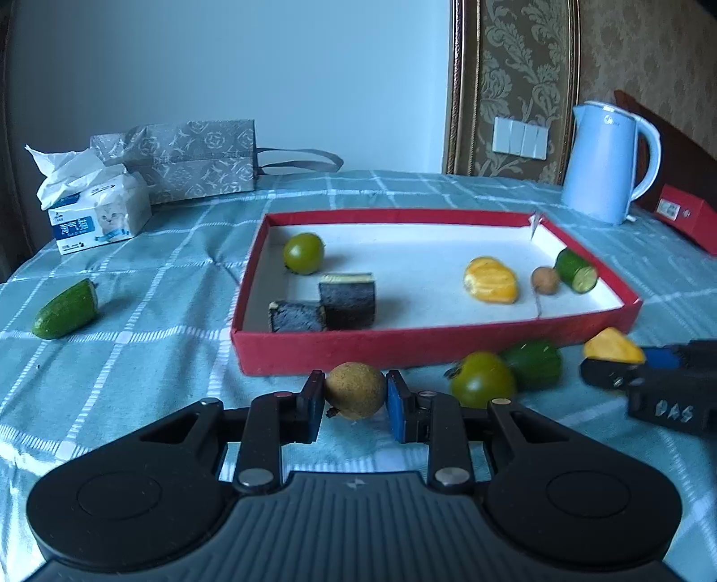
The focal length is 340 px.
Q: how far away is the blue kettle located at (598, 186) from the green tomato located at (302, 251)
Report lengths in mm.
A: Estimated: 582 millimeters.
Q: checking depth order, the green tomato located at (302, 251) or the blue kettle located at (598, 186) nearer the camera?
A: It looks like the green tomato is nearer.
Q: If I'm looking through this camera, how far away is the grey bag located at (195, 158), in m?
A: The depth is 0.449 meters.
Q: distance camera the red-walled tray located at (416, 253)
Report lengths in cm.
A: 32.0 centimeters, roughly.
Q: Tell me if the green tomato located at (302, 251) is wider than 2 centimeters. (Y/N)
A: Y
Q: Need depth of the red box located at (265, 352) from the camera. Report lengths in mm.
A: Approximately 175 millimeters.
